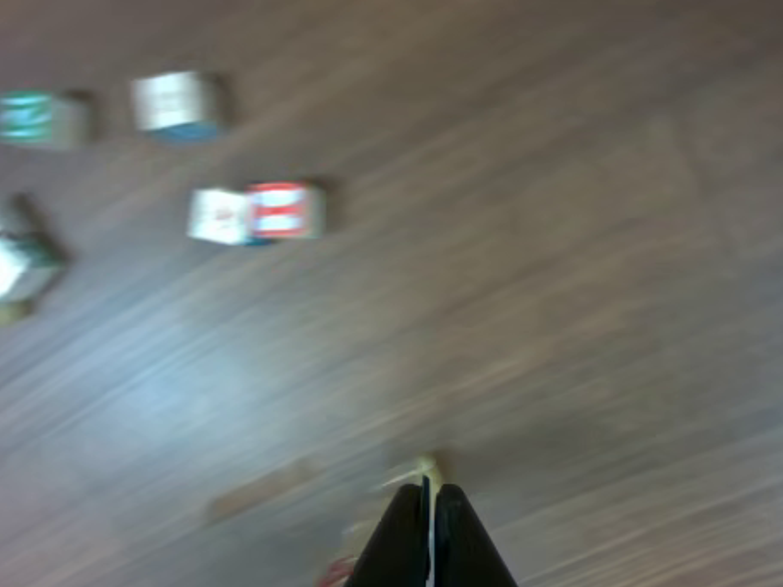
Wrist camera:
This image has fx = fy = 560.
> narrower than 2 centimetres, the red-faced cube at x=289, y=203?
No.
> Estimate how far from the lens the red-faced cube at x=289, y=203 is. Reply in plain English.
The range from the camera to the red-faced cube at x=289, y=203 is 32.5 centimetres.
